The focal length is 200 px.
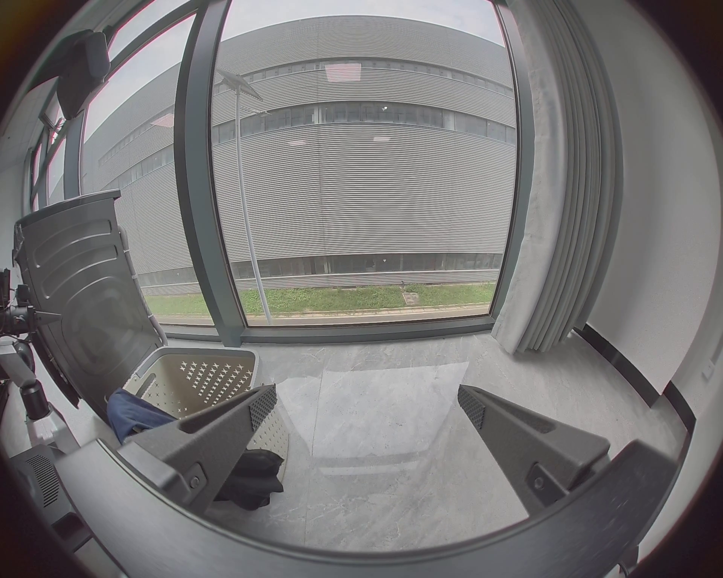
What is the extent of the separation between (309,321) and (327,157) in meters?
0.779

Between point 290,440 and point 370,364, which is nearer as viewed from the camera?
point 290,440

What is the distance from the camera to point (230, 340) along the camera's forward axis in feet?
2.776

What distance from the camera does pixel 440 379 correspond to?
2.421ft

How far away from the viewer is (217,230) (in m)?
0.751

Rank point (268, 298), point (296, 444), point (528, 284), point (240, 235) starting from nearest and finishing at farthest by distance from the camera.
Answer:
point (296, 444) < point (528, 284) < point (240, 235) < point (268, 298)

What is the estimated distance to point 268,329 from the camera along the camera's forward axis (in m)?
0.988

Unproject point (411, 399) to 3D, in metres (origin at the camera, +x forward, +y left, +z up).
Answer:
(0.661, -0.184, -0.414)

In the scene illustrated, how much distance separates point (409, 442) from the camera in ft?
1.677

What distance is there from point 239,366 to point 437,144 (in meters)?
1.055

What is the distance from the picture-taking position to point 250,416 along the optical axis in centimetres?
7.7

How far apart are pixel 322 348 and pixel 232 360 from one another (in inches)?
21.08

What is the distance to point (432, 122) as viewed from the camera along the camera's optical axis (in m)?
0.630

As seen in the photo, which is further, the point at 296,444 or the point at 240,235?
the point at 240,235

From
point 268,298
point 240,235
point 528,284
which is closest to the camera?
point 528,284

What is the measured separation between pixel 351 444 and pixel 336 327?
0.578 meters

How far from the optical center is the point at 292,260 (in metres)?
0.862

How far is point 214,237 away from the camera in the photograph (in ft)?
2.400

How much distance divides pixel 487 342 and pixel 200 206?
1489 mm

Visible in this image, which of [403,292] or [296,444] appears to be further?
[403,292]

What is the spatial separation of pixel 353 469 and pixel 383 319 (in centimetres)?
70.3

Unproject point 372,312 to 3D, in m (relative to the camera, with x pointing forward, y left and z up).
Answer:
(1.012, -0.055, -0.125)

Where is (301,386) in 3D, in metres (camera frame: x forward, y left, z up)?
(0.723, 0.246, -0.395)
